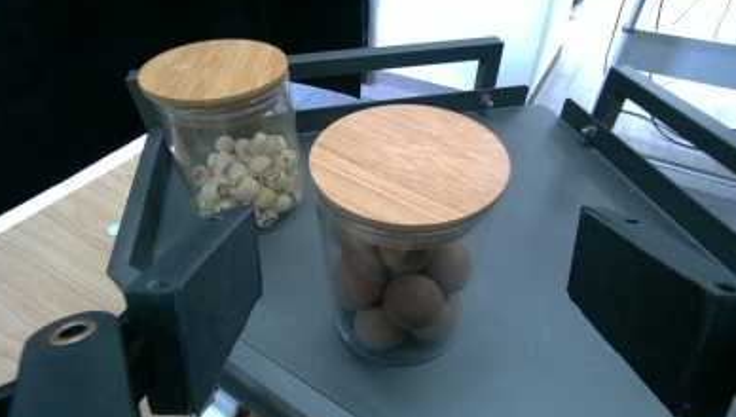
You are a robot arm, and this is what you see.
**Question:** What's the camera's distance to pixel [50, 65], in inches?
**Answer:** around 37.3 inches

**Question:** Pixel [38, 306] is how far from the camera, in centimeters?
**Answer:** around 30.7 centimeters

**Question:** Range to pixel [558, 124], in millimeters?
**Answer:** around 281 millimeters

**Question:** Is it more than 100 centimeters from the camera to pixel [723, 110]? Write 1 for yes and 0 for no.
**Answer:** 1

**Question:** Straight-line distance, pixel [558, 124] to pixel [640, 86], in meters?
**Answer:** around 0.063 meters

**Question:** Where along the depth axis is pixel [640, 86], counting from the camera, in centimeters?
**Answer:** around 22.1 centimeters

